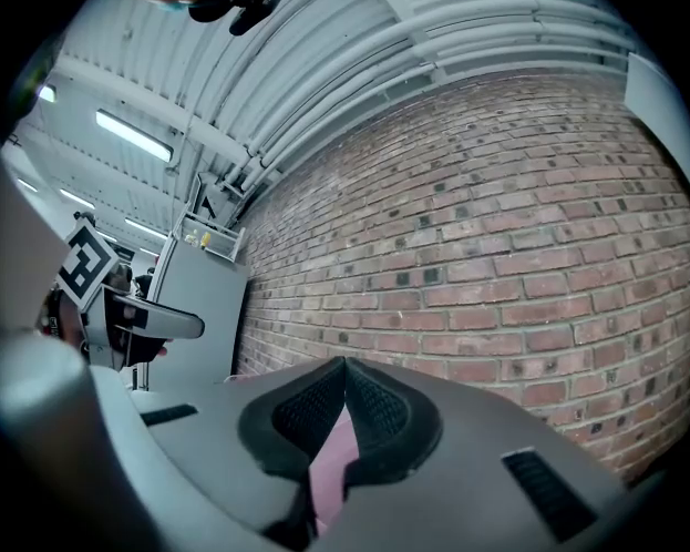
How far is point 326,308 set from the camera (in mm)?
609

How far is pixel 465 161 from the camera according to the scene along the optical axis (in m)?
0.426

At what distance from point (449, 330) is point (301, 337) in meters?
0.527

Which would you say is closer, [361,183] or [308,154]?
[361,183]

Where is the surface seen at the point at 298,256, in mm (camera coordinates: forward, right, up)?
(835, -239, 99)

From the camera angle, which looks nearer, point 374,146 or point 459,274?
point 459,274

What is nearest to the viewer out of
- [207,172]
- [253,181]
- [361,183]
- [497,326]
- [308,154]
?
[497,326]

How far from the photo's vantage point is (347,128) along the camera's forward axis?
3.393 feet

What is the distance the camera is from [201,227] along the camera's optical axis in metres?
1.223

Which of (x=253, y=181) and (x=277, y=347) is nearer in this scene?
(x=277, y=347)

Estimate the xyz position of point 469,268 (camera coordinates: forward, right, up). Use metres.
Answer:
(0.359, 0.308, 0.017)

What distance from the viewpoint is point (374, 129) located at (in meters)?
0.819

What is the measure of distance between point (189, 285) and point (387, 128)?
4.644 ft

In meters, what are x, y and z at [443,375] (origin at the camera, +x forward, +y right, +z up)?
(0.324, 0.229, -0.232)

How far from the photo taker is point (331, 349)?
1.764 feet

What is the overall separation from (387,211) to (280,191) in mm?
1271

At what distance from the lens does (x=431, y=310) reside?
0.390 metres

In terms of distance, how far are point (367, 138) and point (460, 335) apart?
1.099 meters

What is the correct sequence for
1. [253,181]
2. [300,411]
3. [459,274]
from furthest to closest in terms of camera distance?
[253,181] > [459,274] > [300,411]

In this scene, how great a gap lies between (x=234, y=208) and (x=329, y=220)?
6.676 ft

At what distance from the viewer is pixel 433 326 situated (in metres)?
0.375

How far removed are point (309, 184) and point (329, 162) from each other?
20.5cm

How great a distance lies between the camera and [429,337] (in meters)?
0.373
